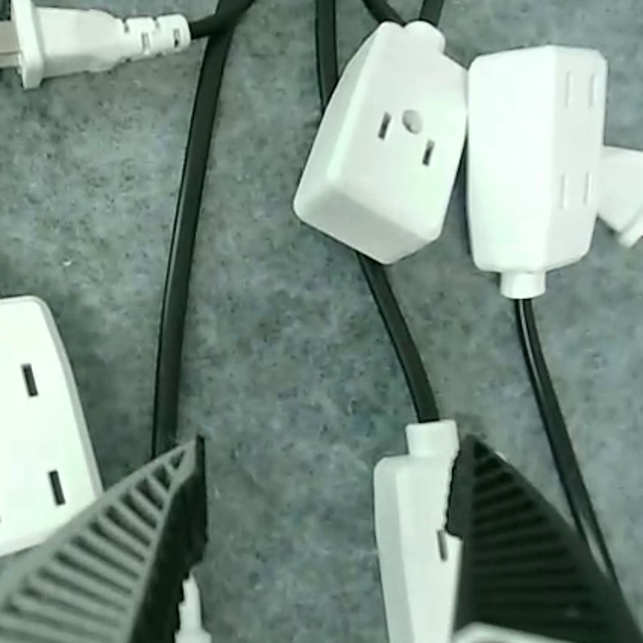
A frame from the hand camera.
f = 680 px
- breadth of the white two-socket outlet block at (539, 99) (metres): 0.03
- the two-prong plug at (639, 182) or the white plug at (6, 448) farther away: two-prong plug
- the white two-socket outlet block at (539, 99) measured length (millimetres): 57
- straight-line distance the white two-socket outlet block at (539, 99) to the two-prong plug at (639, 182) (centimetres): 4
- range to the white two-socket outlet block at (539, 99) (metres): 0.15
